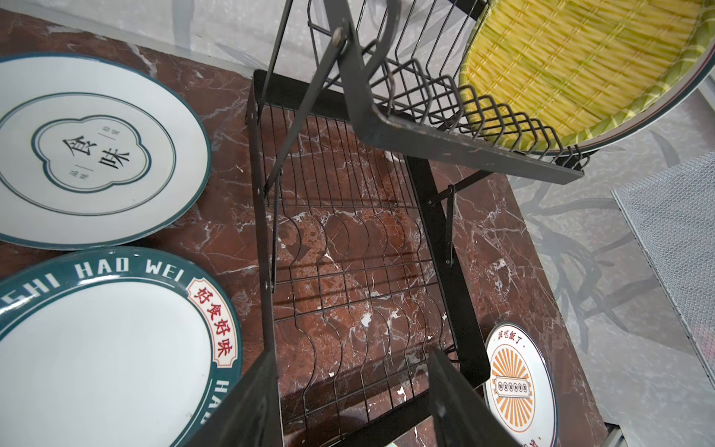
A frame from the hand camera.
Where does the lettered plate @ <105, 149> lie vertically with respect to the gripper's line of approach, according to the wrist camera?
In the tool frame, the up-or-down offset from the tool line to the lettered plate @ <105, 149> is 34 millimetres up.
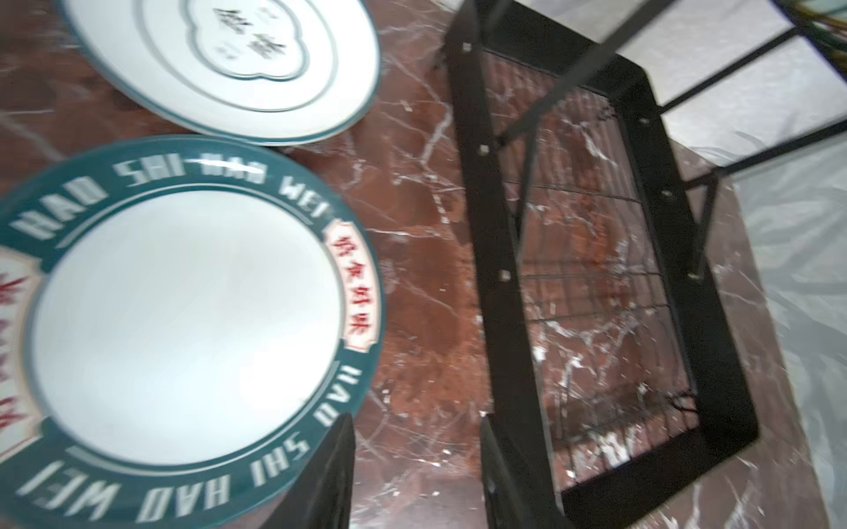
Where does the plate @ <263, 72> lie vertically with respect to the gripper's line of approach, according to the wrist camera?
In the tool frame, the up-or-down offset from the tool line to the plate @ <263, 72> is 108 millimetres up.
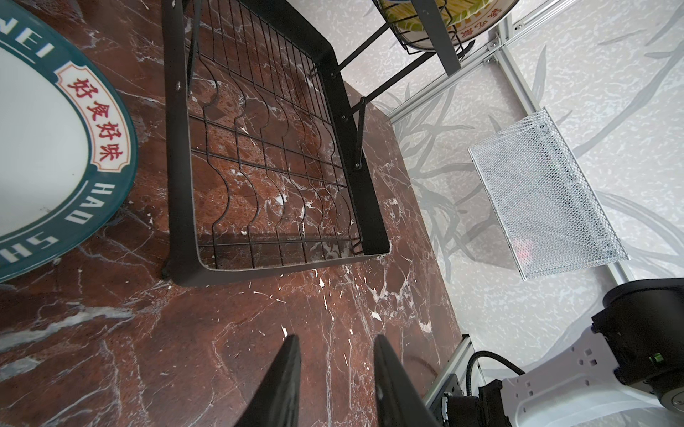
Where does the plate @ <67, 131> lie vertically with respect to the gripper's line of approach, according to the wrist camera?
In the tool frame, the up-or-down offset from the tool line to the plate @ <67, 131> is 58 millimetres up.
